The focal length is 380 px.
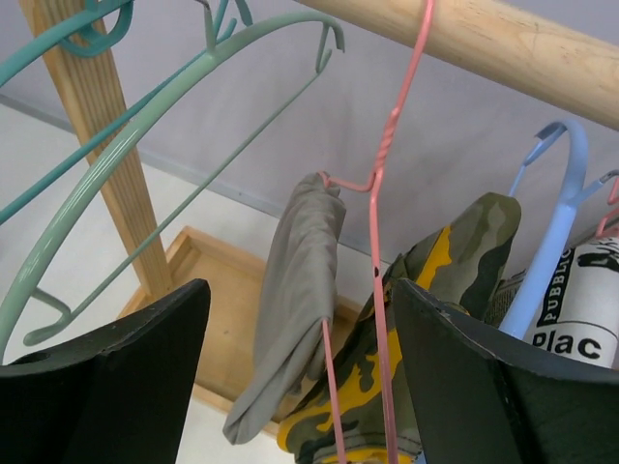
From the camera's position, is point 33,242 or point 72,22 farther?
point 33,242

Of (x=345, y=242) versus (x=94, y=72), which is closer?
(x=94, y=72)

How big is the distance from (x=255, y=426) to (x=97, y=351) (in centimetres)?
37.9

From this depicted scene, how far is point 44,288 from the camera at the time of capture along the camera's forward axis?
614 mm

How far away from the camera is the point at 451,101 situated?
48.1 centimetres

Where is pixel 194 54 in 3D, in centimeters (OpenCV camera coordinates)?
(-17.0, -26.8, 55.7)

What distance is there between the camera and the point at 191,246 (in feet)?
2.211

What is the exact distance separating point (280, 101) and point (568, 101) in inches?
18.33

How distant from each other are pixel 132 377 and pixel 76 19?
0.785ft

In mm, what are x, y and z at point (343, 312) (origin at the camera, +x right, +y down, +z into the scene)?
(59, 133, 652)

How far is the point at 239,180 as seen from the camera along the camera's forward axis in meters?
0.760

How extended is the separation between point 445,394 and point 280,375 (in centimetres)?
26.6

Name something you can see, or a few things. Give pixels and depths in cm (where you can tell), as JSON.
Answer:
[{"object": "pink hanger", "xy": [377, 280]}, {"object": "grey trousers", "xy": [295, 309], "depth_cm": 32.7}, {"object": "blue hanger", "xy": [554, 223]}, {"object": "camouflage trousers", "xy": [455, 280], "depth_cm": 30.6}, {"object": "black-and-white printed garment", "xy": [590, 309], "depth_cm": 28.3}]

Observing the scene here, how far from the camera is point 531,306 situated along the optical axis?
0.184 meters

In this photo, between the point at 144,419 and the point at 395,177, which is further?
the point at 395,177

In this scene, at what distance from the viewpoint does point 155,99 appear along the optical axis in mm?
206

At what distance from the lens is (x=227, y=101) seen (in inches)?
23.93

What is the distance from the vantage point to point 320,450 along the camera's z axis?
0.267 metres
